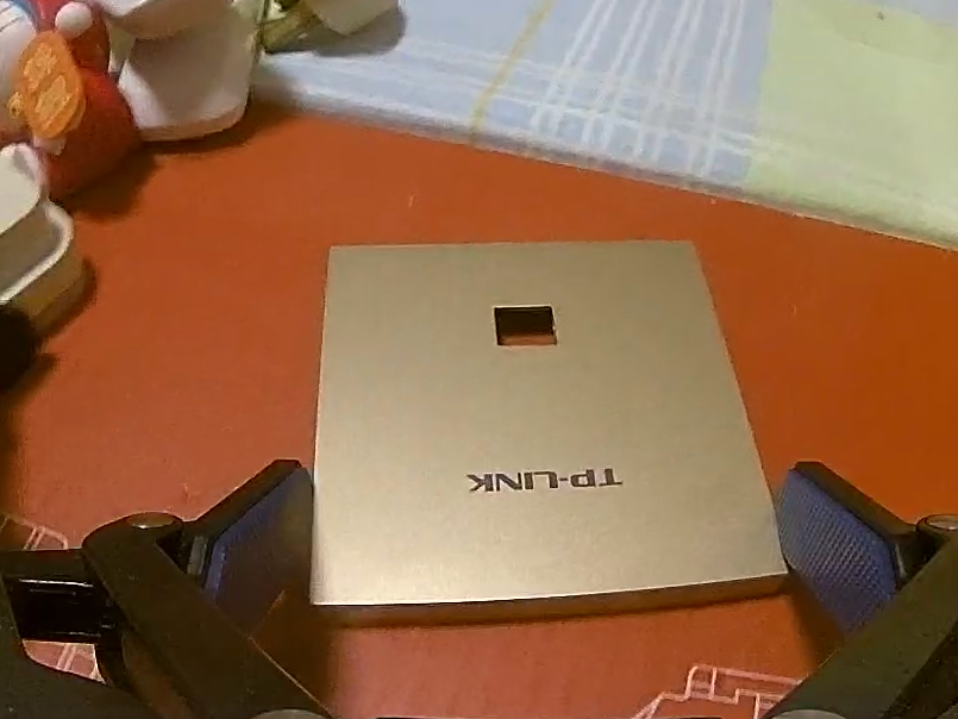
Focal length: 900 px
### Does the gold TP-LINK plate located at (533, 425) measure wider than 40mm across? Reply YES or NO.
YES

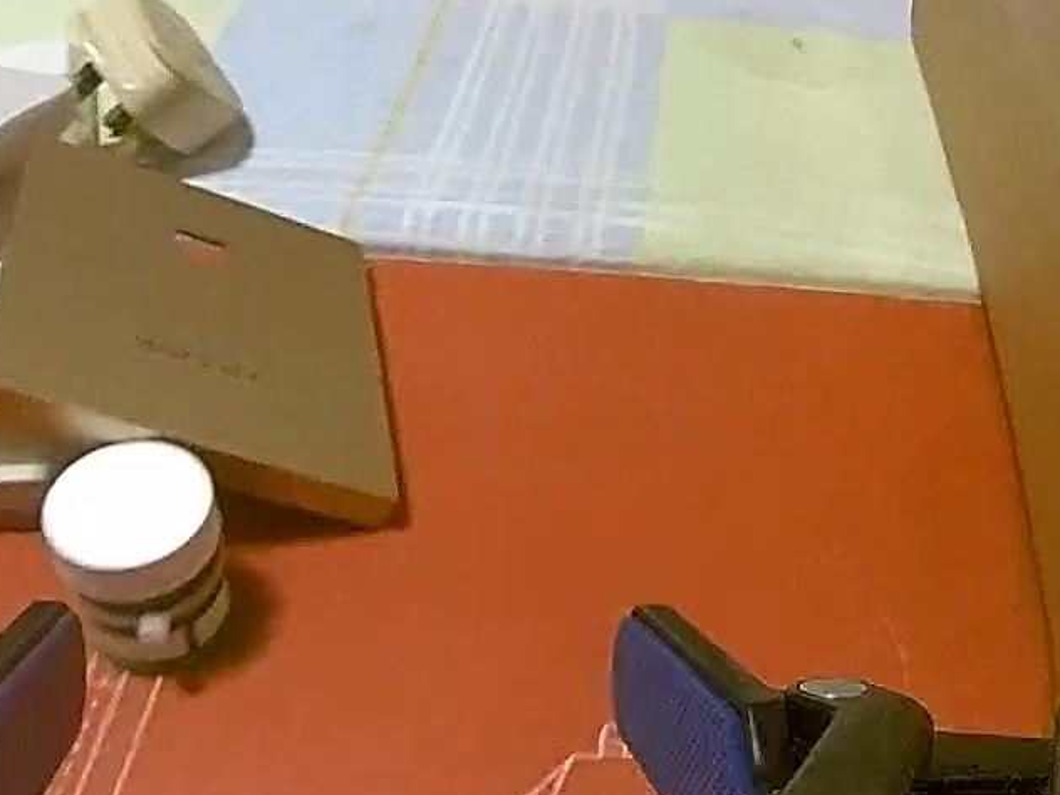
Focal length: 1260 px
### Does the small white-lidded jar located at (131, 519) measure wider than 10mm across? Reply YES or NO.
YES

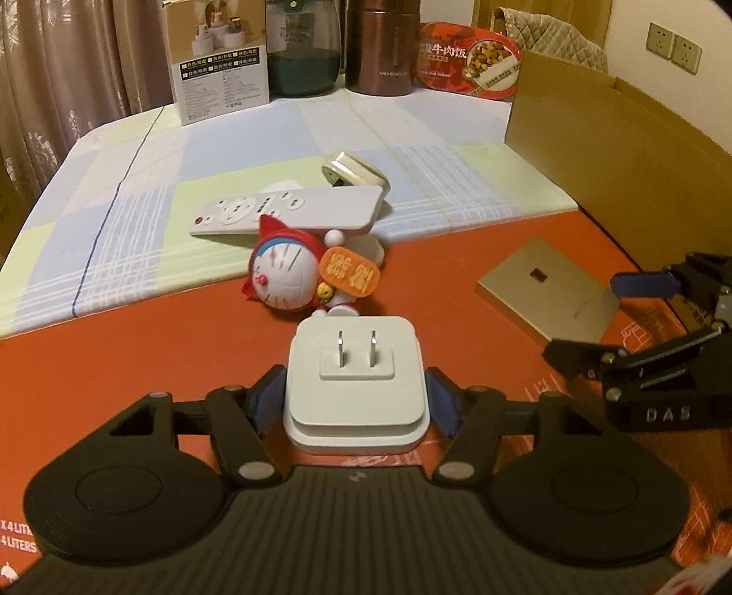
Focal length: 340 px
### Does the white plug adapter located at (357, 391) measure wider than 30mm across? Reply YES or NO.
YES

